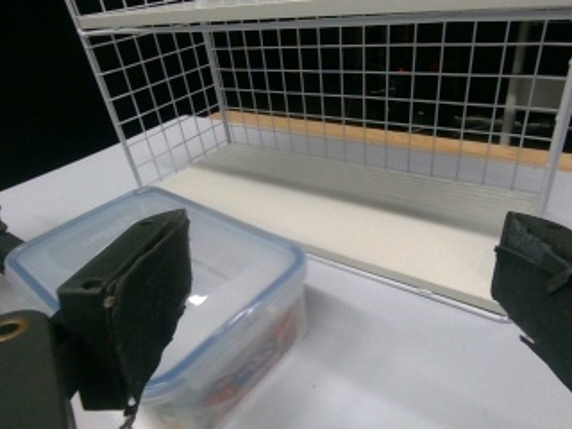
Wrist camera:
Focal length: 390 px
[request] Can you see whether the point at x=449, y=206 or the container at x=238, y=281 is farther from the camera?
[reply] The point at x=449, y=206.
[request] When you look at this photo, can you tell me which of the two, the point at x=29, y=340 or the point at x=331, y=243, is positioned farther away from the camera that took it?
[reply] The point at x=331, y=243.
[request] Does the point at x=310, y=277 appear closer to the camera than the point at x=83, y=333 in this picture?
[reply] No.
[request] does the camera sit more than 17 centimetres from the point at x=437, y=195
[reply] Yes.
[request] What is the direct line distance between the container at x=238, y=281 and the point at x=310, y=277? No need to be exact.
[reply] 10 centimetres.
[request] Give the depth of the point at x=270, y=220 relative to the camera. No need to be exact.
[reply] 38 centimetres.
